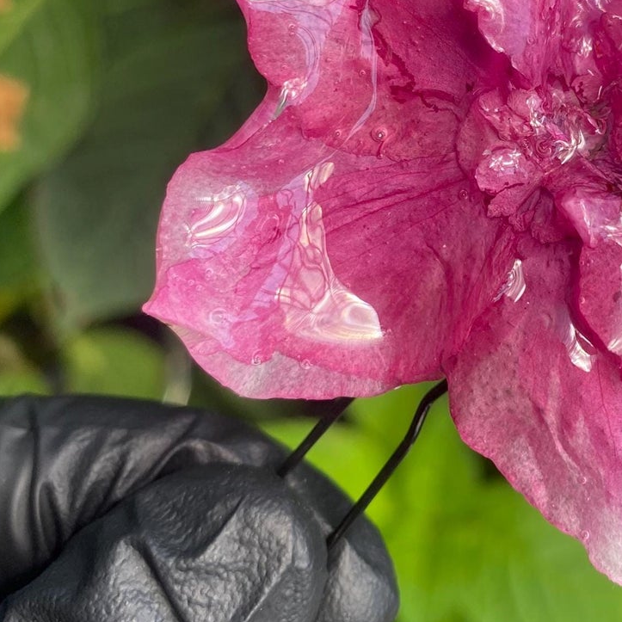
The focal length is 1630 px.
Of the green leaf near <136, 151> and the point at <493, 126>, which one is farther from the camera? green leaf near <136, 151>
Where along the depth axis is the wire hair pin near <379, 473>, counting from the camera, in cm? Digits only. 14.8
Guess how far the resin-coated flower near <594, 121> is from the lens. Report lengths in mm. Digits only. 143
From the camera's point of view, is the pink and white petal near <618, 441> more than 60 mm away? yep
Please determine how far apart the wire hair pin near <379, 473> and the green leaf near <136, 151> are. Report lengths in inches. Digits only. 4.7
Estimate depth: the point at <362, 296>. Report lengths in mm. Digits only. 139
